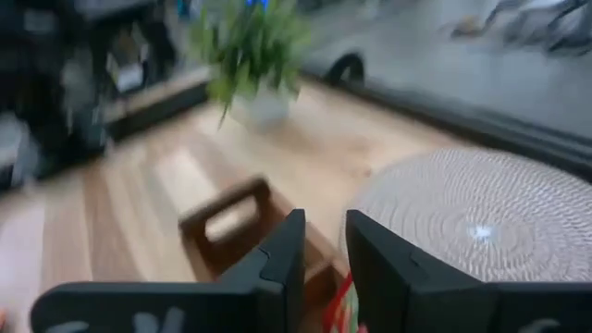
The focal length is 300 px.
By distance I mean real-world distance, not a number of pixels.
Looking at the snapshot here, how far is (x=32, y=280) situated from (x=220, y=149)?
22.3cm

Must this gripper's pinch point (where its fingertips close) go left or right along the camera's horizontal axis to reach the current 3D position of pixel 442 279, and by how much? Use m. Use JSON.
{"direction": "right", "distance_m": 0.018}

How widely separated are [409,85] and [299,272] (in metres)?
2.365

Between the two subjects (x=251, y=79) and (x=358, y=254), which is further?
(x=251, y=79)

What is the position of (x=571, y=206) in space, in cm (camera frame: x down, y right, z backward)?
(2.8, 19.9, -21.6)

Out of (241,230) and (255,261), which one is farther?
(241,230)

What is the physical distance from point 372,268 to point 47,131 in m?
0.490

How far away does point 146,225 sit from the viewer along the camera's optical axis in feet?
0.991

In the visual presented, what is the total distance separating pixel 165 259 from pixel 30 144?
0.342 metres

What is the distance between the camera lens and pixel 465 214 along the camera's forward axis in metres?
0.230

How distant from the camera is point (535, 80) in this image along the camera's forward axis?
1.948 meters

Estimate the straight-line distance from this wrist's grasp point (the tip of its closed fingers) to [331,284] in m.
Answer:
0.089

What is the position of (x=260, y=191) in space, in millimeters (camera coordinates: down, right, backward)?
(17, -27, -220)

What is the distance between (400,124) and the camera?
1.150ft

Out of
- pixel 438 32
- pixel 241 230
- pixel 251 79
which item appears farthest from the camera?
pixel 438 32

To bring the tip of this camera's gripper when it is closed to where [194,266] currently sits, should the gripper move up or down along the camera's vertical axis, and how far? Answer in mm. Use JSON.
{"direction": "down", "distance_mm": 44}

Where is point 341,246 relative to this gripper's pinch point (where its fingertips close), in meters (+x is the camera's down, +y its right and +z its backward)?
(0.042, 0.024, -0.122)

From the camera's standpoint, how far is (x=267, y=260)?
0.221 ft

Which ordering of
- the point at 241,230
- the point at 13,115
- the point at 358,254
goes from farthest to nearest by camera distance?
the point at 13,115, the point at 241,230, the point at 358,254

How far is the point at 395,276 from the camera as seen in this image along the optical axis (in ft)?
0.213

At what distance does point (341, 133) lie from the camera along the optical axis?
36.0 centimetres

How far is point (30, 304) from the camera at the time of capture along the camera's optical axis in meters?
0.253

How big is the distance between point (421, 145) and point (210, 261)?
0.234 meters

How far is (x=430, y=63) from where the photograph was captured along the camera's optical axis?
7.932ft

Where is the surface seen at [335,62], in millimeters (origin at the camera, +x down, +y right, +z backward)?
(-158, 57, -446)

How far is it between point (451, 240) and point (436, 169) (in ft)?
0.258

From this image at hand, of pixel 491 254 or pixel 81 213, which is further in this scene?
pixel 81 213
